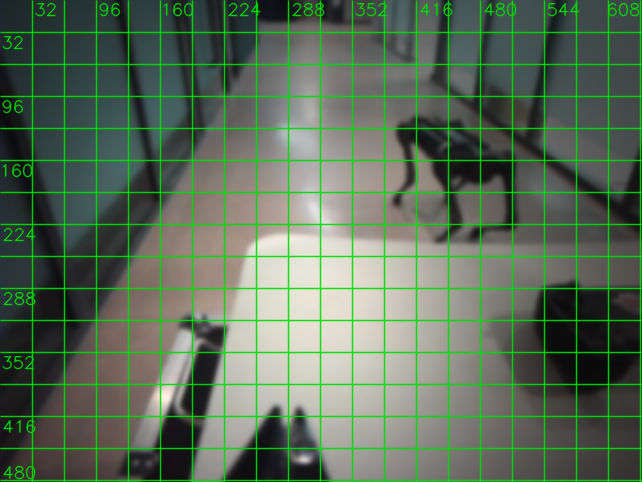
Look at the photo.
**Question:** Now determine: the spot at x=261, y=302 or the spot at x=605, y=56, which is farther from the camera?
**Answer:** spot at x=605, y=56

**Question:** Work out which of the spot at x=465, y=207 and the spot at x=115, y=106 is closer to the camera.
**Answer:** spot at x=115, y=106

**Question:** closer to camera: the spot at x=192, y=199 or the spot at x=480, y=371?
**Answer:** spot at x=480, y=371

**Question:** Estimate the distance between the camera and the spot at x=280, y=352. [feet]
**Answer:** 1.4

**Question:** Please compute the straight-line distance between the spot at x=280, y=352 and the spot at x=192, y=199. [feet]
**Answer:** 7.0

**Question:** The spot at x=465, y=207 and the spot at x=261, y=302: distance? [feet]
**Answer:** 6.6

